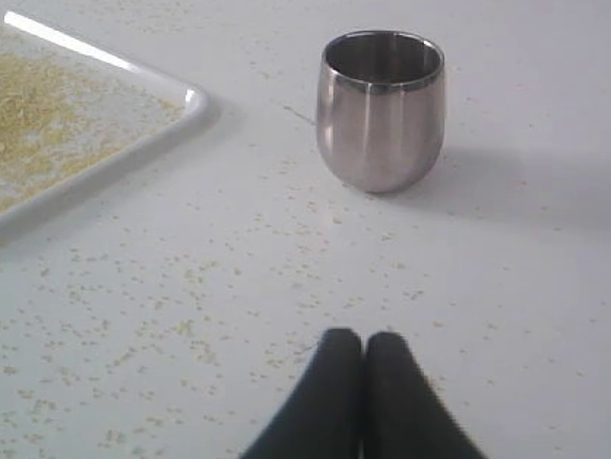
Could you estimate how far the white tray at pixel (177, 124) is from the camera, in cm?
50.1 centimeters
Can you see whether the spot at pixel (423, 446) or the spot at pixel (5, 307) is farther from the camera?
The spot at pixel (5, 307)
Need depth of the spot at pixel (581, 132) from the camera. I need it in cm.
49.5 centimeters
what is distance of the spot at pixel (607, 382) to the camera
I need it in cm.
33.1 centimeters
